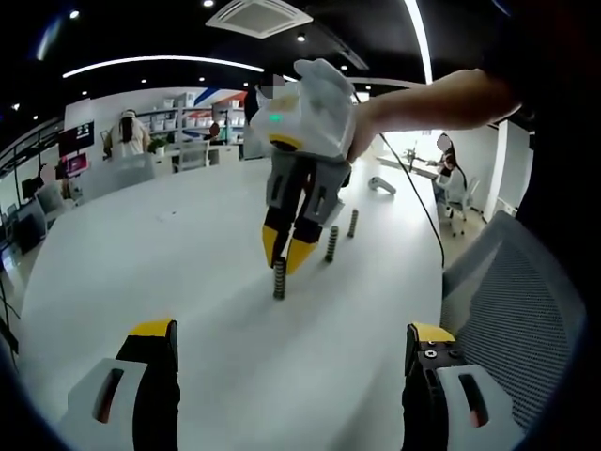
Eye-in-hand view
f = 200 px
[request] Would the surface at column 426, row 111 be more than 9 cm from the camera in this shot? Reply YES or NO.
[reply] YES.
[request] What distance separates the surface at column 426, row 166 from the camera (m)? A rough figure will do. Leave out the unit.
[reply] 3.24
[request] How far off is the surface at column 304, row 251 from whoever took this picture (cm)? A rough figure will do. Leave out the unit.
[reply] 20
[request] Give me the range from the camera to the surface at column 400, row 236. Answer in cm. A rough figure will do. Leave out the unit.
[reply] 41
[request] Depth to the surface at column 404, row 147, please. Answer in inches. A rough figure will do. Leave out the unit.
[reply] 139
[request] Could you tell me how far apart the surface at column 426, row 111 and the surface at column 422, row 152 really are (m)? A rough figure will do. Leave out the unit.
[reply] 4.31
